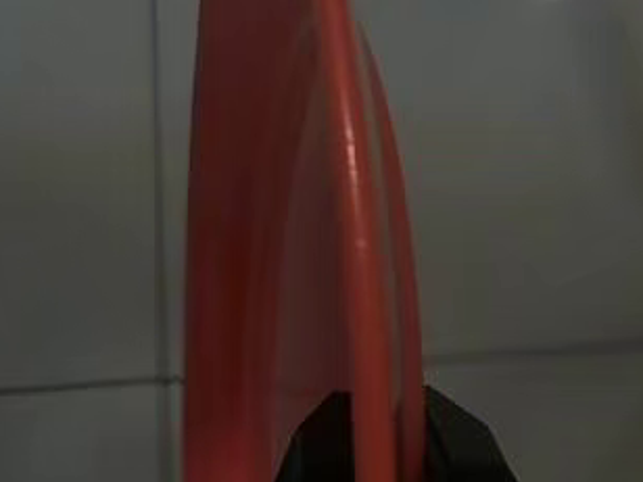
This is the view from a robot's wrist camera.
Camera distance of the red plate at [289, 238] (m)? Reply in plain English. -> That's 0.178 m.
Does the surface at [241, 155] lie beyond 0.1 m of the camera? -> Yes.
The surface at [508, 7] or the surface at [297, 253]: which one is nearer the camera? Reply in plain English. -> The surface at [297, 253], it seems.
Hey, which is nearer the camera, the surface at [449, 470] or the surface at [195, 414]? Reply in plain English. -> Going with the surface at [449, 470].
